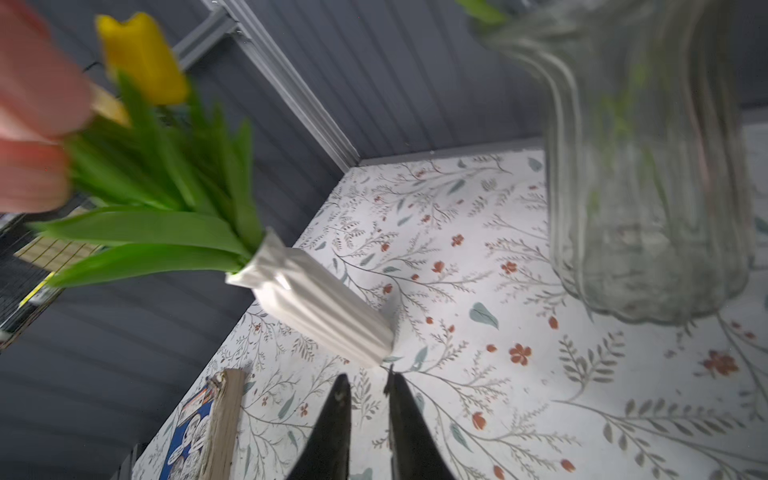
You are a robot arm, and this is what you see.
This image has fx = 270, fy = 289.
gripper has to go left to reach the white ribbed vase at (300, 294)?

Yes

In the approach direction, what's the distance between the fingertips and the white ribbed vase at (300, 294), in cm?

11.6 centimeters

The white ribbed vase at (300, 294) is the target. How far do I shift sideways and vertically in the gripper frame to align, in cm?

6.1 centimeters left and 5.2 centimeters down

